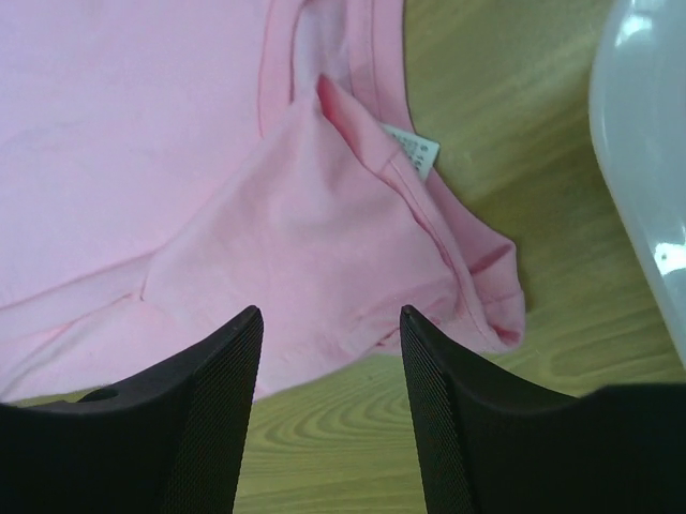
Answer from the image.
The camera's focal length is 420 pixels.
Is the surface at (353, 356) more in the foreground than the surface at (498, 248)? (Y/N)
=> N.
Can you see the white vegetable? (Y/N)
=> N.
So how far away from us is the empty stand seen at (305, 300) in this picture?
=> Not in view.
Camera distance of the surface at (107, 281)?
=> 32.7 cm.
